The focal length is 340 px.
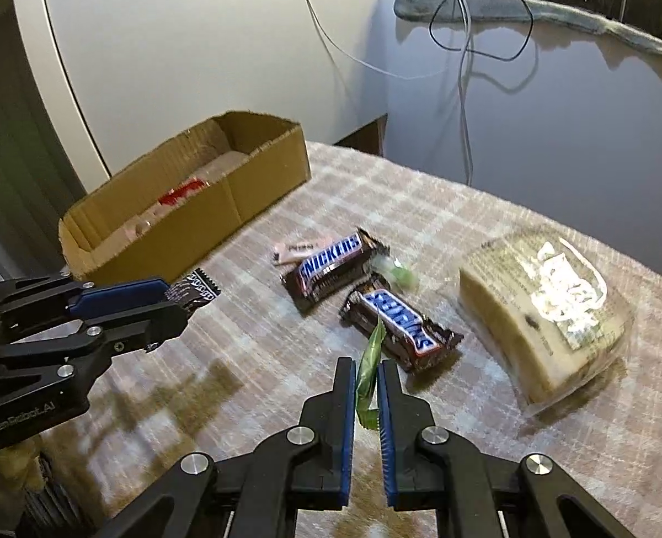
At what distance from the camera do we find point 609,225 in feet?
1.701

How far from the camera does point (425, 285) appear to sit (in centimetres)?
23.8

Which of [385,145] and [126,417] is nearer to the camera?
[126,417]

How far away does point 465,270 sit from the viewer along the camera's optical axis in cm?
20.6

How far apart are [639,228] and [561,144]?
237 mm

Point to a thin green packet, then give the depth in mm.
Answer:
[369,371], 122 mm

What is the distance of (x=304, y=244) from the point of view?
0.923ft

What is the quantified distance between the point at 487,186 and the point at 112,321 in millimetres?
760

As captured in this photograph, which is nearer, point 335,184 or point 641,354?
point 641,354

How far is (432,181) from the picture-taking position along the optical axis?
32.6 centimetres

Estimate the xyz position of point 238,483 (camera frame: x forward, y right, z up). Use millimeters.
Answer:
(65, -22, -49)

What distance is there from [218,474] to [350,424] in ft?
0.121

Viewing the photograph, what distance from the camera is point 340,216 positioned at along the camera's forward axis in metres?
0.306

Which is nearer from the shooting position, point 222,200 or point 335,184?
point 222,200

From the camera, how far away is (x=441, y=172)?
2.550ft

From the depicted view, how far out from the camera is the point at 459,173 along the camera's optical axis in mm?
741

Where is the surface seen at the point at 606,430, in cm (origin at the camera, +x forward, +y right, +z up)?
(13.7, 16.3, -9.7)

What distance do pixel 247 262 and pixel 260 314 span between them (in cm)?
5.8

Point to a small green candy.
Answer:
(401,271)

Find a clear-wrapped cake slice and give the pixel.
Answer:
(547, 310)
